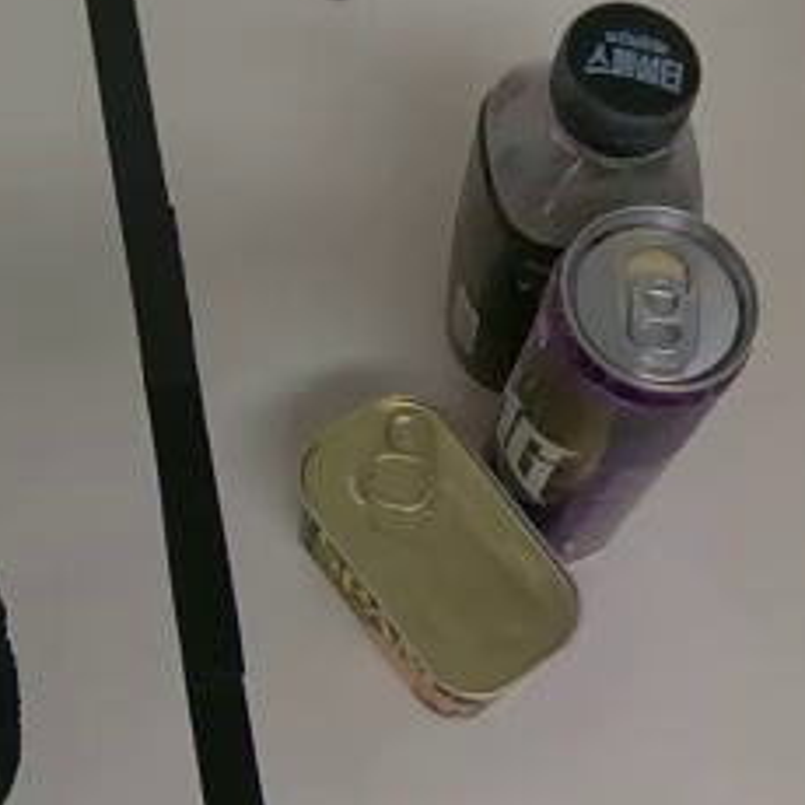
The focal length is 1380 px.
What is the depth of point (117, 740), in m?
0.441
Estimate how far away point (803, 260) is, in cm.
56.2
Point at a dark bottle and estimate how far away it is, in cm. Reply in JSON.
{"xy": [526, 208], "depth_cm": 39.9}
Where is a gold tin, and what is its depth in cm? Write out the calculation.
Position in the image: (435, 561)
Opposite edges: (332, 425), (524, 675)
Apparent size = sqrt((524 - 332)^2 + (675 - 425)^2) = 315 px
Physical size: about 10.1 cm
Depth = focal length * physical size / apparent size = 1380 * 10.1 / 315 = 44.2 cm
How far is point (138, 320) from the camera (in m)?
0.491
